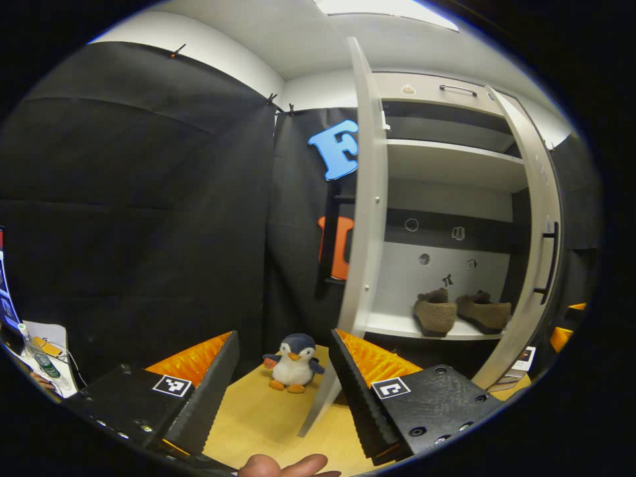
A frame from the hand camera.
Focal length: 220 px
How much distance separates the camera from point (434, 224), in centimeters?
I'd say 62.9cm.
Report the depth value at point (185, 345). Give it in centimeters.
The camera is 54.3cm from point (185, 345).
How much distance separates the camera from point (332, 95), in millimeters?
Close to 1061mm.
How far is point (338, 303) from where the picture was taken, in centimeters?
91.7cm from the camera.
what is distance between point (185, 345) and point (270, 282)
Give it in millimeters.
I'd say 533mm.
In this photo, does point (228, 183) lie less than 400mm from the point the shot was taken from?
no
